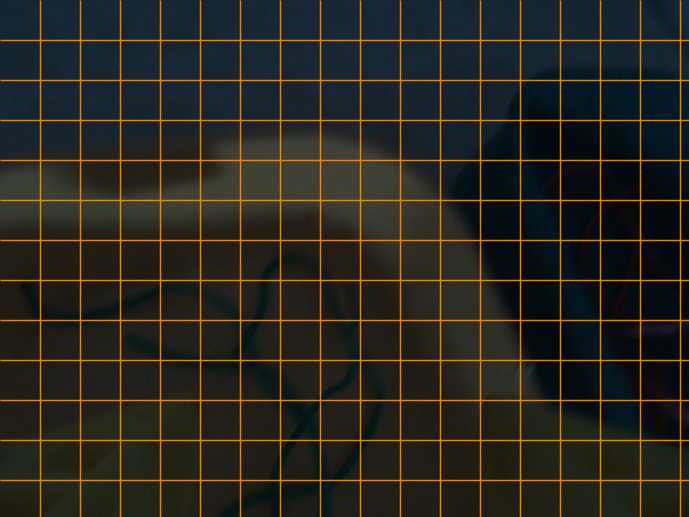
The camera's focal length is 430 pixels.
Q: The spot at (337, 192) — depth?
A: 16 centimeters
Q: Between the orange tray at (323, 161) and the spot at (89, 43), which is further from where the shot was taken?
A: The spot at (89, 43)
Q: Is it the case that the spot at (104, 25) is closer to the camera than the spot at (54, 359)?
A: No
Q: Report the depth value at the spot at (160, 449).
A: 7 centimeters
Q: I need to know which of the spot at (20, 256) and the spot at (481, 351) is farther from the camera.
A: The spot at (481, 351)
